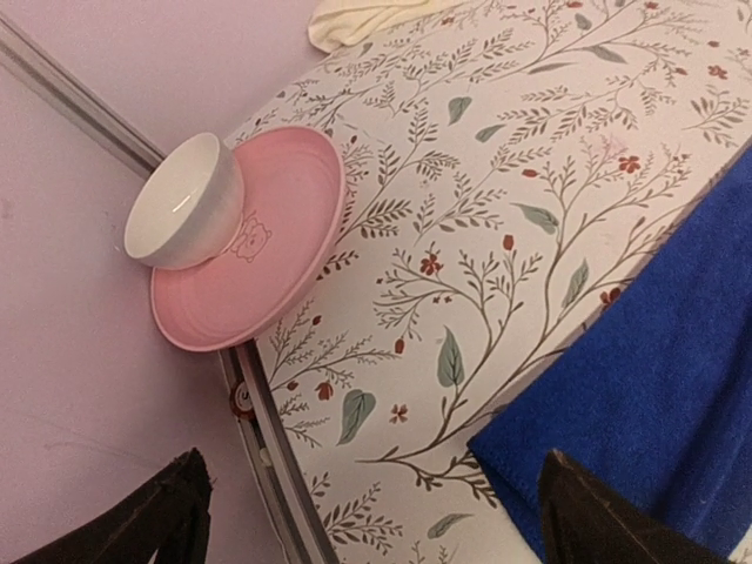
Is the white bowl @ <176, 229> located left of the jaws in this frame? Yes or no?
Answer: yes
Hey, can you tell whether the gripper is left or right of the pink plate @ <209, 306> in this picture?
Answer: right
